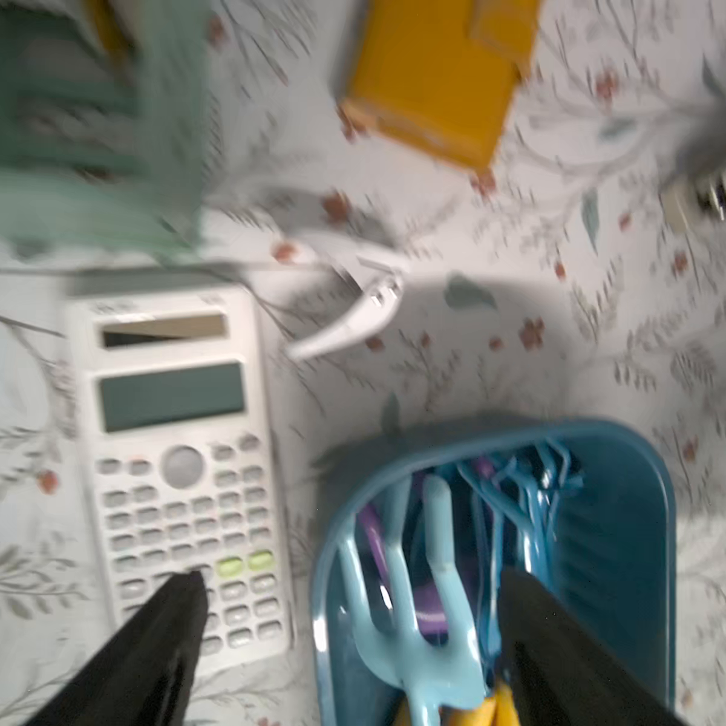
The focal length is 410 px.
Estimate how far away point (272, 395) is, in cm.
19.7
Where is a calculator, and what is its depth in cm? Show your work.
Position in the image: (183, 487)
Opposite edges: (156, 289), (208, 672)
Size in pixels = √((208 - 156)² + (672 - 289)²) = 387 px
Actual size ≈ 16.6 cm
Distance from the camera = focal length × actual size / size in pixels = 410 × 16.6 / 387 = 17.6 cm
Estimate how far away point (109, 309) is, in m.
0.165
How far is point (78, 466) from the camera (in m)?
0.181
